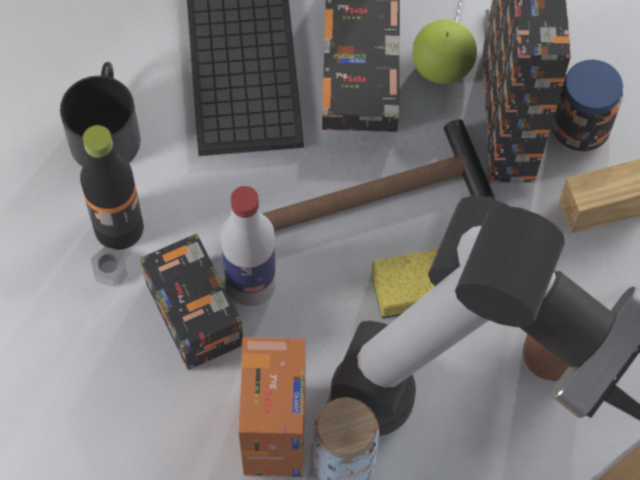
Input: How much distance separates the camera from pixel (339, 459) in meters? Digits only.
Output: 1.76
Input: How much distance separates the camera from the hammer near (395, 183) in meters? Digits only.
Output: 1.99
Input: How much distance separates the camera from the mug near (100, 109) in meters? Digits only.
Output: 2.05
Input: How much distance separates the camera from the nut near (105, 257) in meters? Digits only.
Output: 1.96
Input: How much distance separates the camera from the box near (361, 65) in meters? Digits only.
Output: 2.04
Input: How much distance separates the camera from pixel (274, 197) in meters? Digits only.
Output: 2.01
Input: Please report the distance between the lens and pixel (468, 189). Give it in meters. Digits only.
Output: 2.00
